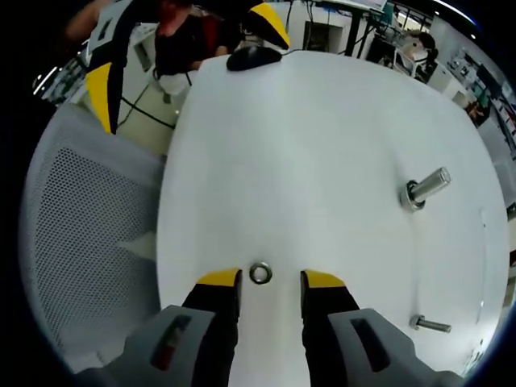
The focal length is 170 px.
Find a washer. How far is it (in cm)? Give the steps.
Location: (260, 274)
Endpoints: (248, 273), (272, 273)
Apparent size = 272 - 248 = 24 px
Physical size ≈ 1.9 cm
Distance from the camera = focal length * physical size / apparent size = 170 * 1.9 / 24 = 13.5 cm
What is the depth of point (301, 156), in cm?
17.0
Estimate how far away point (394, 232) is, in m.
0.136
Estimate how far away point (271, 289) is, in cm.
12.6
